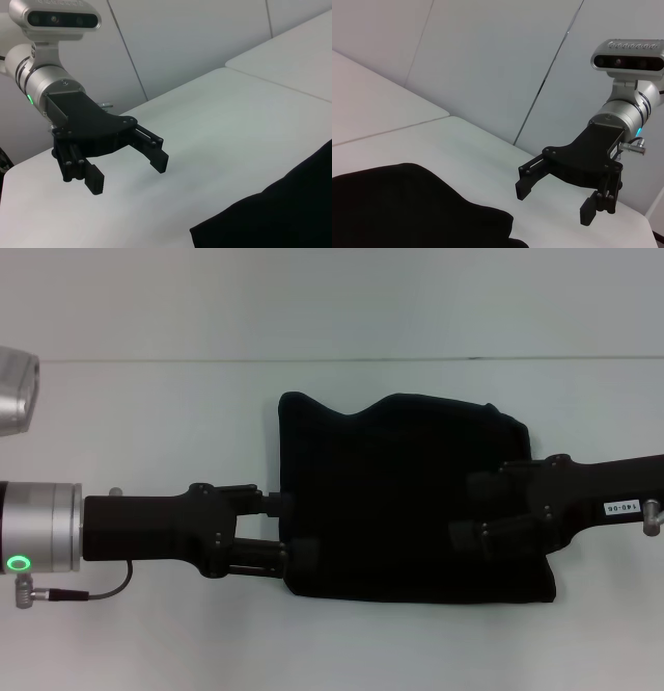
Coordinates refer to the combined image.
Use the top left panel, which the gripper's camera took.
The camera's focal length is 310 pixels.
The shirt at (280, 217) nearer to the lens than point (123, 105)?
Yep

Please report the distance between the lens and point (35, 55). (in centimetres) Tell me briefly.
Point (35, 55) sits 38 centimetres from the camera.

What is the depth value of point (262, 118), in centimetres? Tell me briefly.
The z-distance from the camera to point (262, 118) is 55 centimetres.

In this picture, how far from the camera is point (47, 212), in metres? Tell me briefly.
From the lens, point (47, 212) is about 0.53 metres away.

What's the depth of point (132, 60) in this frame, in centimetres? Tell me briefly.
The estimated depth of point (132, 60) from the camera is 80 centimetres.

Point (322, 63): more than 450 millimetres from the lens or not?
Yep

